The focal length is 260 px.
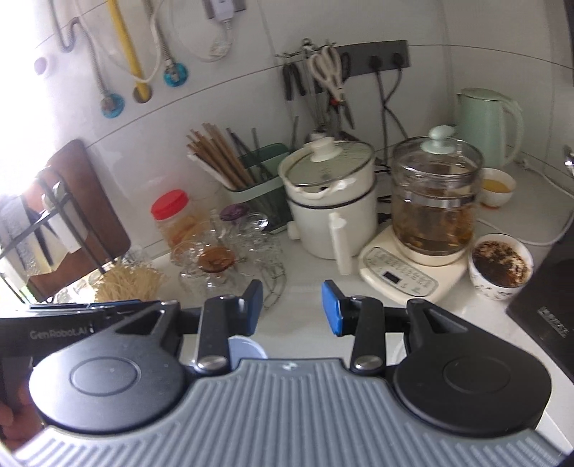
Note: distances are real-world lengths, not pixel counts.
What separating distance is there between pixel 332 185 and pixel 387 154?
1.478ft

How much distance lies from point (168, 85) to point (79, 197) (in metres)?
0.319

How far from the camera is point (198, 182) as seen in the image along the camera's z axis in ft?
1.989

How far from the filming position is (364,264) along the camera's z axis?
0.439 metres

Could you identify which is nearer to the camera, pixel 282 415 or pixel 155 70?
pixel 282 415

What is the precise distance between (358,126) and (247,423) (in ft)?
2.449

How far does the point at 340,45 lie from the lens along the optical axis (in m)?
0.560

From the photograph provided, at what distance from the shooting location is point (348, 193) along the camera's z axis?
0.416 meters

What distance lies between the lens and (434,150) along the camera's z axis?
0.333 m

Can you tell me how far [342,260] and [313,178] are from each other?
0.143 meters

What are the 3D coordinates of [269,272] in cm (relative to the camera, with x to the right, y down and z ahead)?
(-4.1, 10.1, 52.1)

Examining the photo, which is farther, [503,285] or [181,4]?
[181,4]

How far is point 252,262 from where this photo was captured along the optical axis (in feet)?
1.463

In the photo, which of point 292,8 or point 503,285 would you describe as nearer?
point 503,285

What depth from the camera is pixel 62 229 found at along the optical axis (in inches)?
15.15

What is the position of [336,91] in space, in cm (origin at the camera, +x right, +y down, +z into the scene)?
(9.7, -26.9, 49.7)

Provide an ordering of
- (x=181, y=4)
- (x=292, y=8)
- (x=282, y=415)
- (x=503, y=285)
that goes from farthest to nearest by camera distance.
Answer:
(x=292, y=8), (x=181, y=4), (x=503, y=285), (x=282, y=415)

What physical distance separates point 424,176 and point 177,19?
0.563 meters

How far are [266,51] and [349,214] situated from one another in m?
0.415

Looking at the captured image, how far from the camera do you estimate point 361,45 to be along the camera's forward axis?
569 mm

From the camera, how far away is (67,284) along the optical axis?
50.0cm

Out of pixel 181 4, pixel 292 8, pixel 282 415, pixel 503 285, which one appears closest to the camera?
pixel 282 415

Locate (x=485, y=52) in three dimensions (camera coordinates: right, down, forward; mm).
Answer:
(616, -528, 527)
